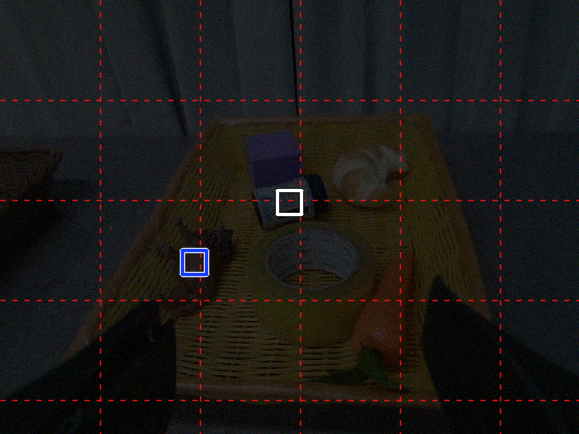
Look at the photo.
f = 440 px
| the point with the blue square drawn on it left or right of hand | left |
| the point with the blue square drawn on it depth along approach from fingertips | 27 cm |
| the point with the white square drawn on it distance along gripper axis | 35 cm |
